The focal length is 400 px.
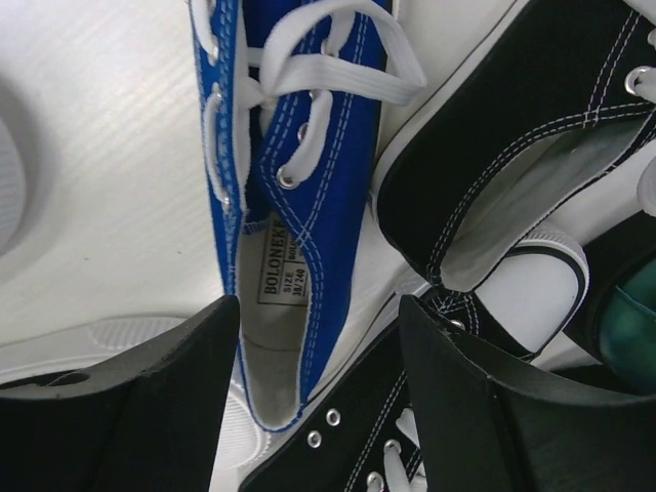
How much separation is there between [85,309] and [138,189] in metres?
0.080

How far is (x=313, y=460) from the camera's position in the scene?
223mm

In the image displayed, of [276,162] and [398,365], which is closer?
[276,162]

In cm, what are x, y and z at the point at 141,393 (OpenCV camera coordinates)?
(-3.2, 2.5, 6.9)

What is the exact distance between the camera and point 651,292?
7.84 inches

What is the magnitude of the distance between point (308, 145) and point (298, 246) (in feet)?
0.130

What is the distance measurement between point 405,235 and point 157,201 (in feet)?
0.423

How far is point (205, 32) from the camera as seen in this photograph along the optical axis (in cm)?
13.2

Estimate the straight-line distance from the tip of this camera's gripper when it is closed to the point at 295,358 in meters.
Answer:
0.043

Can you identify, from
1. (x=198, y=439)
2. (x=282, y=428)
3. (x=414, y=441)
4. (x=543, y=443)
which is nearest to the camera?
(x=543, y=443)

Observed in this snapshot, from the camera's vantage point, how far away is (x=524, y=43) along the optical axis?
0.161 m

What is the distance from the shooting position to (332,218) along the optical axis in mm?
161

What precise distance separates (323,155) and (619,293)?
17.2 centimetres

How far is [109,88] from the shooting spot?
18.6 cm

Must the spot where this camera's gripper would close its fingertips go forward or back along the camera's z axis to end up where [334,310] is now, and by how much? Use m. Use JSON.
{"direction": "forward", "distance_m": 0.031}

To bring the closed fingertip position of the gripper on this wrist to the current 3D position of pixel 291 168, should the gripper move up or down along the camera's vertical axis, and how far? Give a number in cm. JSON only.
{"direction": "up", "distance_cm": 4.8}

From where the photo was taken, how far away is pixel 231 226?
12.9cm

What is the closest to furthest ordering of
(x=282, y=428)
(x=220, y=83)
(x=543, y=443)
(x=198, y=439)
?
(x=543, y=443) → (x=198, y=439) → (x=220, y=83) → (x=282, y=428)

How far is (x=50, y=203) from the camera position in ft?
0.667

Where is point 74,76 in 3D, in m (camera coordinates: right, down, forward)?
(-0.117, -0.080, 0.184)

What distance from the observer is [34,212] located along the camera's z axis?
0.670ft

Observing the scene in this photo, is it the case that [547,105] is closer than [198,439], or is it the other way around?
[198,439]

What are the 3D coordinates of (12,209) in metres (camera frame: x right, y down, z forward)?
(-0.148, -0.019, 0.186)

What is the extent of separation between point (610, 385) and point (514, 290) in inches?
3.41

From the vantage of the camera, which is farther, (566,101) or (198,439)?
(566,101)

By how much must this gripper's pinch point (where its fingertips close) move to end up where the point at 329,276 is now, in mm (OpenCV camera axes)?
(4, -9, 21)

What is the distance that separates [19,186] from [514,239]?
0.218 meters
